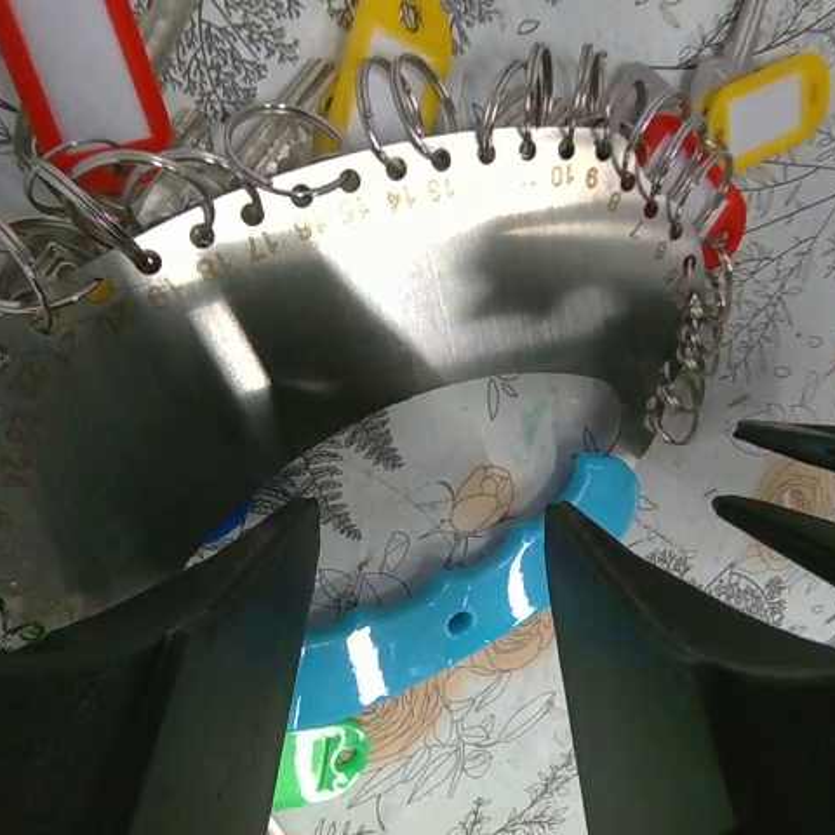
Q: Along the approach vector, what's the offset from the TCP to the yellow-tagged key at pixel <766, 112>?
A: 3.7 in
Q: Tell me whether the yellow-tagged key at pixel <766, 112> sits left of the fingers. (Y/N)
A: N
